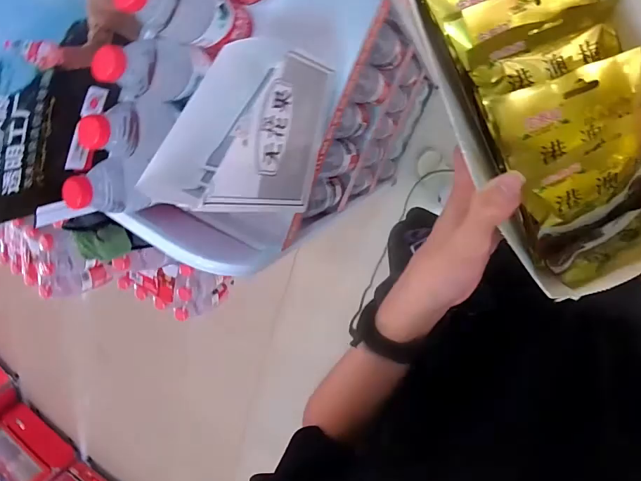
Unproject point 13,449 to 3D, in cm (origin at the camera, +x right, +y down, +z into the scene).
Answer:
(-212.3, 139.5, 210.1)

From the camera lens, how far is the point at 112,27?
13.51 inches

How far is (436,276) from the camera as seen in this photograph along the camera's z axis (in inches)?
9.94

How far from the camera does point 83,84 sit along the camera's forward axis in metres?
0.36

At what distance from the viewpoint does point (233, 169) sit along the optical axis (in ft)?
1.22

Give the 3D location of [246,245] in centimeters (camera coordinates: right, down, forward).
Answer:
(-8.9, 0.6, 51.4)

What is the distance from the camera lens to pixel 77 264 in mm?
851

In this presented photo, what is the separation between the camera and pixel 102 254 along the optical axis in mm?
648

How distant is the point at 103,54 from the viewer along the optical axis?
319mm

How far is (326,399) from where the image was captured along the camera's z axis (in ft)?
1.21

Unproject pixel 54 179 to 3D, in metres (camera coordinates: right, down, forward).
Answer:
(-0.284, -0.060, 0.391)

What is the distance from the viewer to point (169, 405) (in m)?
2.09
